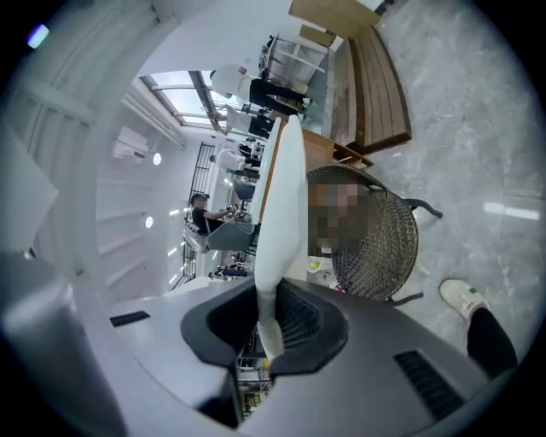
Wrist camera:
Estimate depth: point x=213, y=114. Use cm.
Approximately 395.6 centimeters.

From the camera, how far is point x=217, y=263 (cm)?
Roughly 636.8 centimeters.

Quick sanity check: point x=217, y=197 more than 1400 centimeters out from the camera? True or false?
False

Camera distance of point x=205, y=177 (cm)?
It's 623.8 centimeters away.

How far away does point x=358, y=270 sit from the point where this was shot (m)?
Somewhere near 0.416 meters.

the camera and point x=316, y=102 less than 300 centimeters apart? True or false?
True

